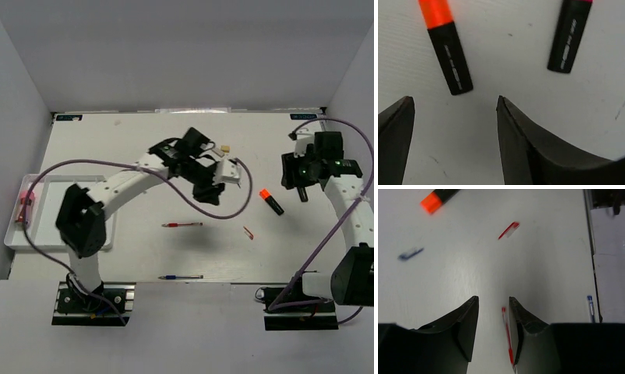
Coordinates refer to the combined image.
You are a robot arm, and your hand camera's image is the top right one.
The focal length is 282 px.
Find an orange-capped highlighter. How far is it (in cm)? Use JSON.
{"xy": [446, 42], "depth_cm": 27.3}
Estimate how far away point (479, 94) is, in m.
0.299
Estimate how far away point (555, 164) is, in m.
0.062
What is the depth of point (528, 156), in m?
0.078
